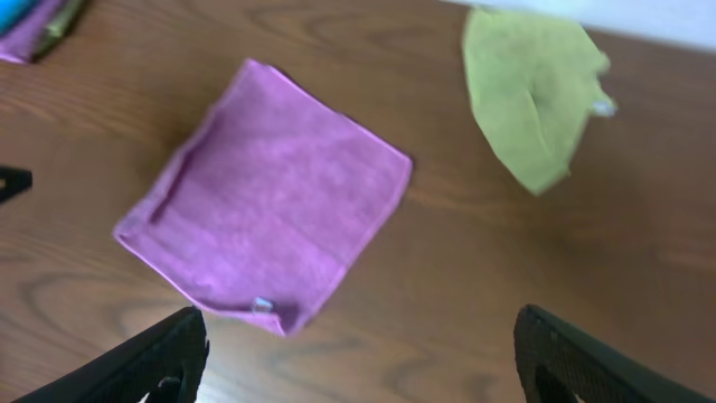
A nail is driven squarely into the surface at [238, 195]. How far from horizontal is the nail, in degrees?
89

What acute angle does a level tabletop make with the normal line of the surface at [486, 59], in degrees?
82

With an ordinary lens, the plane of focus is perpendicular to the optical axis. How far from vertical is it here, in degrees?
72

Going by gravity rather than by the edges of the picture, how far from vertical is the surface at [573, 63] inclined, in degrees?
69

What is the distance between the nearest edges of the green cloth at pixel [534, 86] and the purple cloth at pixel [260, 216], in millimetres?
111

